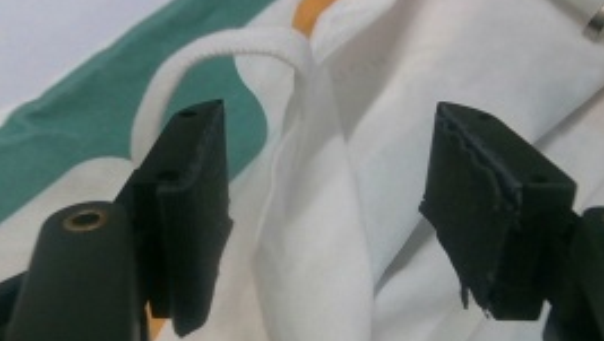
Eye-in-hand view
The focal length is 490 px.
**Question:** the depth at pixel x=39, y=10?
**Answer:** Pixel x=39, y=10 sits about 29.5 centimeters away.

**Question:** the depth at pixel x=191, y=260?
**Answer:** Pixel x=191, y=260 sits about 8.3 centimeters away.

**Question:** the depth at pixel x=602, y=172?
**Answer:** Pixel x=602, y=172 sits about 22.9 centimeters away.

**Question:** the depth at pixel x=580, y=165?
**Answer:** Pixel x=580, y=165 sits about 23.1 centimeters away.

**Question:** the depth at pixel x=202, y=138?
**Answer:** Pixel x=202, y=138 sits about 9.6 centimeters away.

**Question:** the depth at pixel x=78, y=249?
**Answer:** Pixel x=78, y=249 sits about 7.1 centimeters away.

